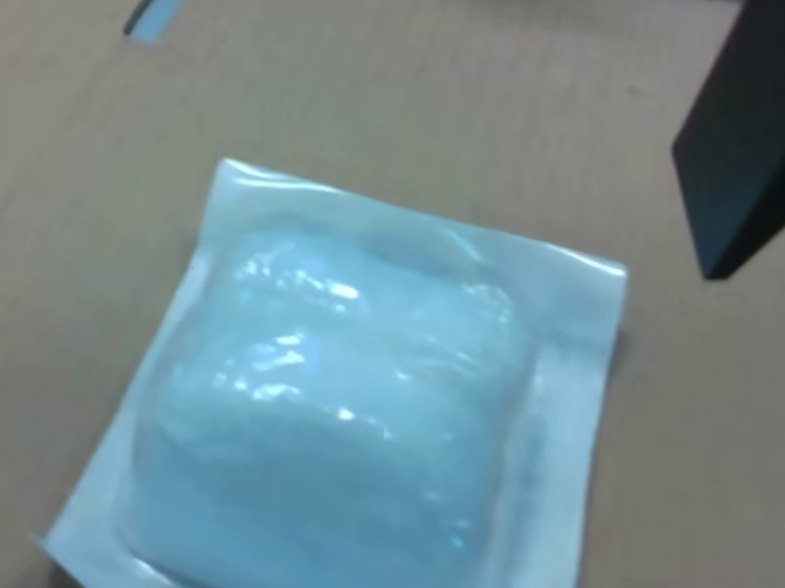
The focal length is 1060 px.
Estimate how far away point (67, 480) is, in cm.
16.2
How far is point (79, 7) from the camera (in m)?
0.248
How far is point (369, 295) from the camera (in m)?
0.147
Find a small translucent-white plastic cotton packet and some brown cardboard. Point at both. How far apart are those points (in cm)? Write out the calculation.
Small translucent-white plastic cotton packet: pixel (333, 484), depth ~ 13.3 cm
Brown cardboard: pixel (417, 59), depth ~ 23.6 cm
Gap across the image ~ 7.7 cm
Depth gap = 23.6 - 13.3 = 10.3 cm
Total distance = sqrt(gap across the image**2 + depth gap**2) = sqrt(7.7**2 + 10.3**2) = 12.9 cm
